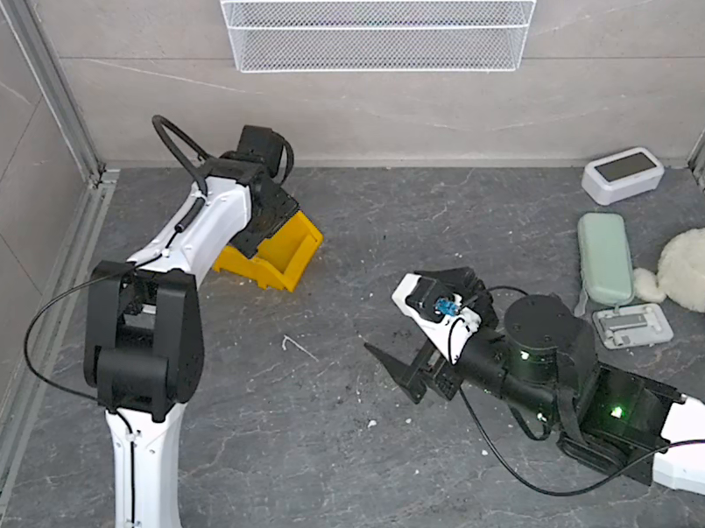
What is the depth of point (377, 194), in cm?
119.1
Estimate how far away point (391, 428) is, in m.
0.906
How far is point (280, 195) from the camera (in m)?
0.940
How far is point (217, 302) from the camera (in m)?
1.044
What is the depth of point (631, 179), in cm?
115.7
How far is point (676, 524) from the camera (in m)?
0.826
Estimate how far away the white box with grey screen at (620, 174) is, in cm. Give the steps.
Edges: (581, 187), (659, 161)
Physical size ~ 15.6 cm
Size in the image = sqrt((659 - 581)**2 + (187 - 161)**2) = 82 px
Focal length ~ 640 px
Distance = focal length * physical size / size in the image = 640 * 15.6 / 82 = 121.8 cm
